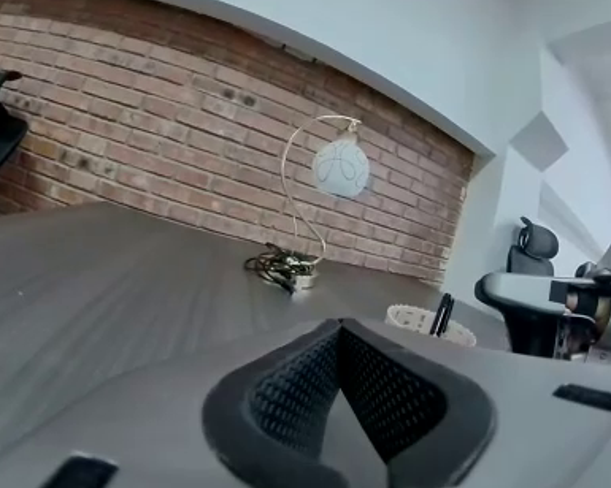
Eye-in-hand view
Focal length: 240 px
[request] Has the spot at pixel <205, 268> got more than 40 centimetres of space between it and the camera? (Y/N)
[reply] Y
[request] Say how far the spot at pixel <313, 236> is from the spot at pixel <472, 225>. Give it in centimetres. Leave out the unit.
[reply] 76.4
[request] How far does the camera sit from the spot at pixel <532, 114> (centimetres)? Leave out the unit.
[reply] 67.3
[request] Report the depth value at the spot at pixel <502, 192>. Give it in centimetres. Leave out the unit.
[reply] 84.6
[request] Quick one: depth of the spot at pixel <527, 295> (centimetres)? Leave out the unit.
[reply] 15.9
